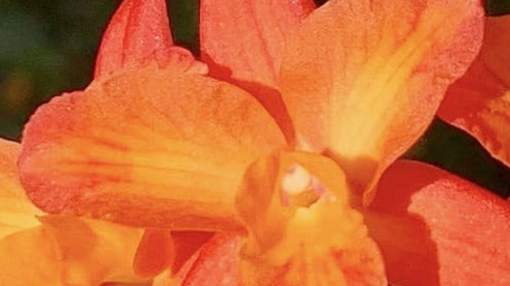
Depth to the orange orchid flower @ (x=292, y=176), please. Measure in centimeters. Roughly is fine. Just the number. 25
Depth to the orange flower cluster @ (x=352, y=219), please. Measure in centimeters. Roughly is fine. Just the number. 24
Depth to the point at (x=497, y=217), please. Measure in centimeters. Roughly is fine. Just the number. 25
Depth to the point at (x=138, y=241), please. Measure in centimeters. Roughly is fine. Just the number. 26
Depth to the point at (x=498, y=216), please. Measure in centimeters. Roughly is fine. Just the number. 25
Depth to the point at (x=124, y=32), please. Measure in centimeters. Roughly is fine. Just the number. 27
